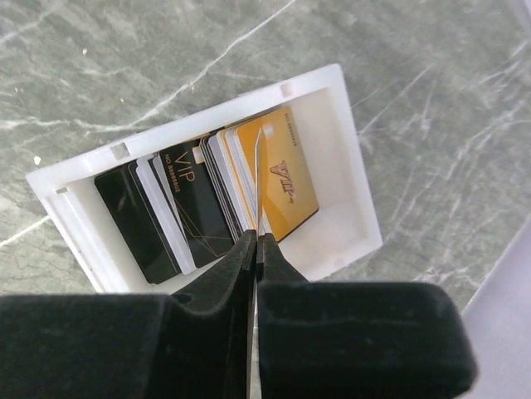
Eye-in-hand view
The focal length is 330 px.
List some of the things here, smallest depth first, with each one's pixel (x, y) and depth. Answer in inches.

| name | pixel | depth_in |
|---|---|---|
| black VIP card | [117, 187] | 8.4 |
| white plastic tray | [344, 229] | 8.7 |
| black VIP card | [228, 209] | 9.0 |
| black VIP card | [207, 232] | 9.1 |
| gold VIP card | [289, 197] | 9.5 |

